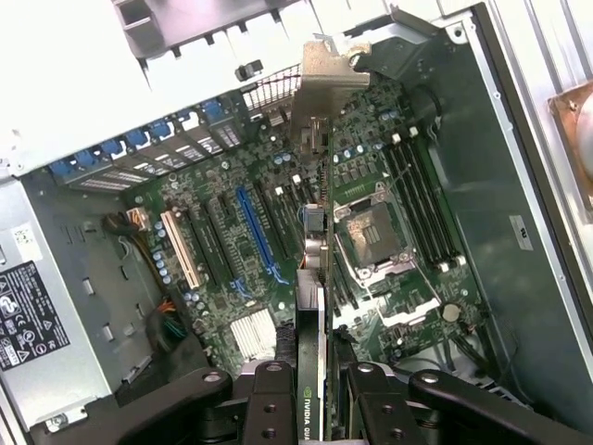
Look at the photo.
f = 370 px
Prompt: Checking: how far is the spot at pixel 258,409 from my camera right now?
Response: about 9.5 cm

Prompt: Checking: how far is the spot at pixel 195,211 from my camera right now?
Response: about 39.5 cm

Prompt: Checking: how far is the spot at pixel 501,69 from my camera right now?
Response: about 24.9 cm

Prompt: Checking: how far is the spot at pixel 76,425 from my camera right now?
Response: about 25.3 cm

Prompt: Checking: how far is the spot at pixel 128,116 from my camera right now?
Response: about 24.3 cm

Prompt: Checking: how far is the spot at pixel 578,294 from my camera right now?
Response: about 25.8 cm

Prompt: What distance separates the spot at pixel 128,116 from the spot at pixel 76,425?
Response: about 21.8 cm

